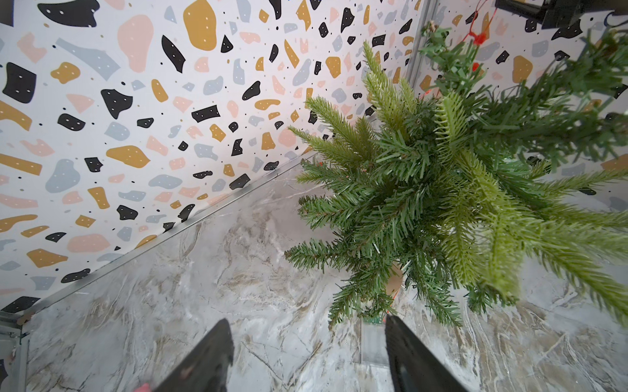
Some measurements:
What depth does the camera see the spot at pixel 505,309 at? around 15.3 in
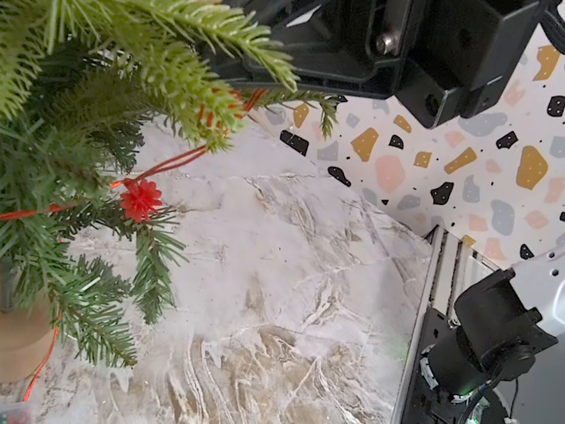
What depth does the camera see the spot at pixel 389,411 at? around 18.8 in
